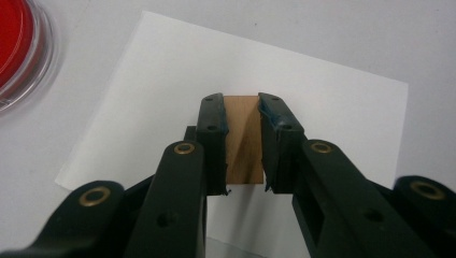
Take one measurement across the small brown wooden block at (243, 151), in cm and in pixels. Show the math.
Real span ≈ 3.9 cm
Endpoints: (242, 95), (244, 182)
Span in pixels = sqrt((244 - 242)^2 + (182 - 95)^2) = 87 px
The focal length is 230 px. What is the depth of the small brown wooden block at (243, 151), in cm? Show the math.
Distance = focal length * real span / span in pixels = 230 * 3.9 / 87 = 10.3 cm
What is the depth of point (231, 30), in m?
0.129
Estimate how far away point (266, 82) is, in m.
0.122
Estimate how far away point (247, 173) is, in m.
0.101
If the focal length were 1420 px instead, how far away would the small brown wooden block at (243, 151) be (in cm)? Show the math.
Distance = focal length * real span / span in pixels = 1420 * 3.9 / 87 = 63.7 cm
